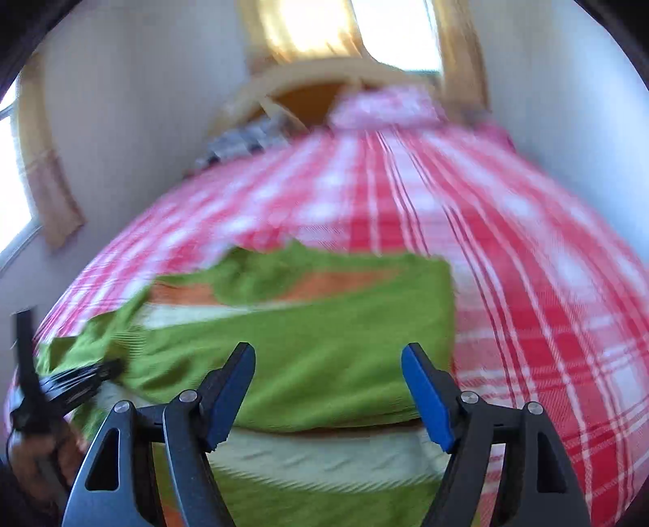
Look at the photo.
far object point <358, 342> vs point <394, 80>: point <394, 80>
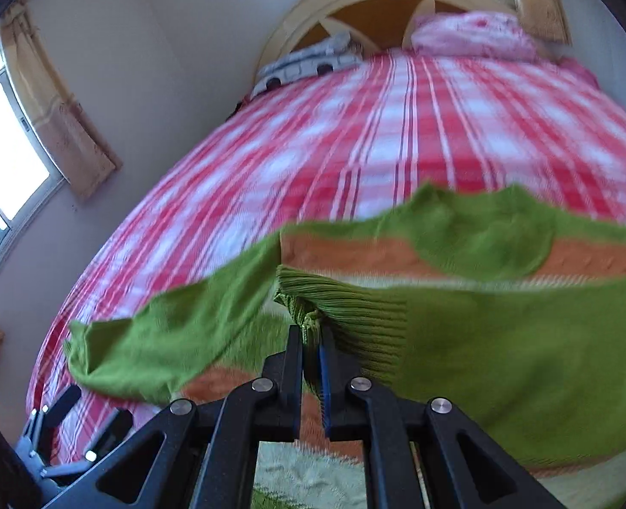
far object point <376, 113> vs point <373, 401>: point <376, 113>
